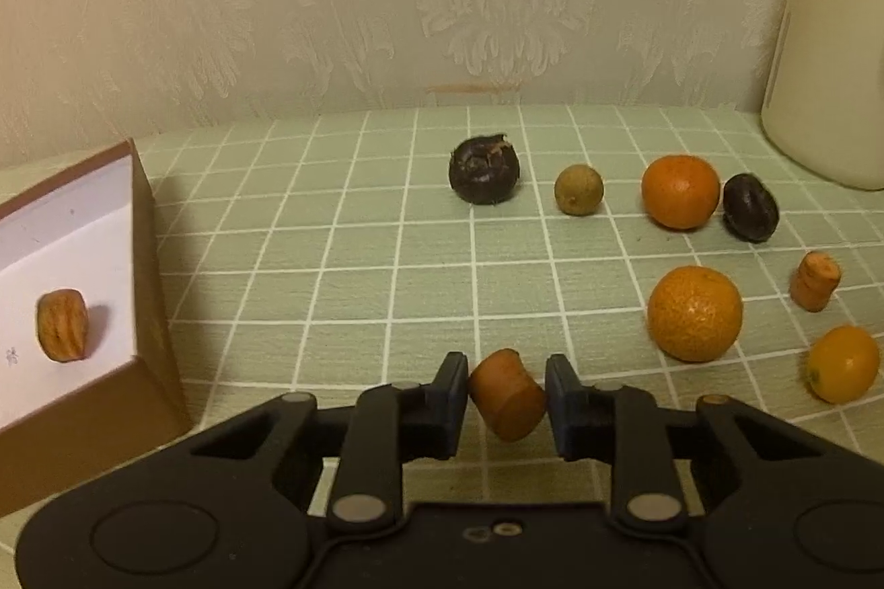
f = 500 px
Which side edge of the image, left or right, would the small yellow-orange fruit located at [844, 364] reach first if pushed sideways along the shortest route out?
=> right
Which object has less sideways clearance from the picture's left border, the small yellow-orange fruit located at [844, 364] or the small brown-green fruit located at [578, 189]?
=> the small brown-green fruit
Switching sharp focus from the small yellow-orange fruit located at [844, 364] to the small brown-green fruit located at [578, 189], should the focus distance move nearer or farther?
=> farther
If the rule is 'grab the small brown-green fruit located at [578, 189] unless it is closer to the camera than the small yellow-orange fruit located at [844, 364]', should the small brown-green fruit located at [578, 189] be grabbed?
=> yes
If objects were handed over in order from the top of the image to the bottom, which of the small brown-green fruit located at [578, 189] or the orange carrot chunk would be handed over last?
=> the orange carrot chunk
Sorting the image centre and the small brown-green fruit located at [578, 189] by x ascending, which comes first, the object or the centre?
=> the centre
